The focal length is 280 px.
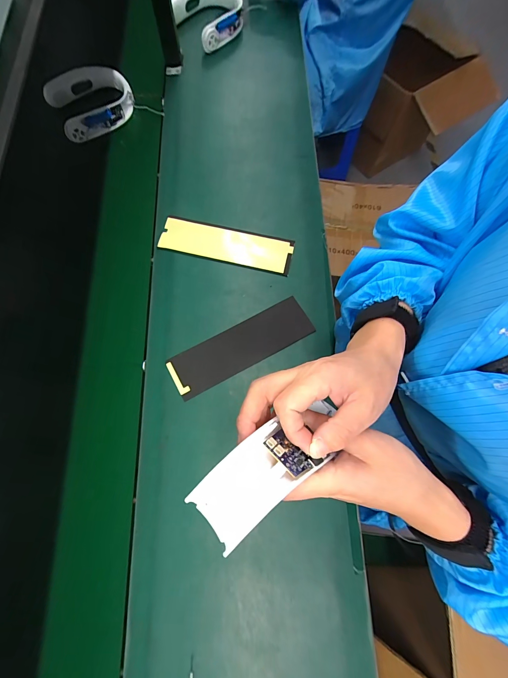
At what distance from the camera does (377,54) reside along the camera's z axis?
112.8cm

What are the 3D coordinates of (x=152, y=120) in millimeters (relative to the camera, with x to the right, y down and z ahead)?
(-279, -592, 774)

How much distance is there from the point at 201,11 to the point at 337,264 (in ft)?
2.793

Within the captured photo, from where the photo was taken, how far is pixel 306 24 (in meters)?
1.163

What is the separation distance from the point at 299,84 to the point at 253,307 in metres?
0.695

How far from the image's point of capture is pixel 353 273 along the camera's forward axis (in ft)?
1.086

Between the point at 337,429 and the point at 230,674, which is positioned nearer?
the point at 337,429

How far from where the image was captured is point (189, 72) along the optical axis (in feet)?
2.714

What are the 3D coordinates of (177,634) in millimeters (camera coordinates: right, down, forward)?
(-123, 472, 426)

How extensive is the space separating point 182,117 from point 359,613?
112.5 centimetres

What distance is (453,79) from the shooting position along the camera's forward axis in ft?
4.604

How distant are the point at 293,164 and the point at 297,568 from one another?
89.5cm

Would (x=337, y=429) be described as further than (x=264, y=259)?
No

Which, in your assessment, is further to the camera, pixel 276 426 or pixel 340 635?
pixel 340 635

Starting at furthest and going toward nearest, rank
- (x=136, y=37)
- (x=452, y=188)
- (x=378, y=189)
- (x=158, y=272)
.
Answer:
1. (x=378, y=189)
2. (x=136, y=37)
3. (x=158, y=272)
4. (x=452, y=188)

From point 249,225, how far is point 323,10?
0.964 metres

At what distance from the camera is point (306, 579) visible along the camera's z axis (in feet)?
1.517

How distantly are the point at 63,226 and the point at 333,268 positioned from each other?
999 mm

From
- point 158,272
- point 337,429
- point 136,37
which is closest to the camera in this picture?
point 337,429

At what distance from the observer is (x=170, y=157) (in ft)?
2.320

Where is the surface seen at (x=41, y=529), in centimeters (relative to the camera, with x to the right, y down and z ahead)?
(-70.6, 63.5, 87.4)

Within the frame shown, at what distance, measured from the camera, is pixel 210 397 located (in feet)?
1.786

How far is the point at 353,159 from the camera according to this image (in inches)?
64.47
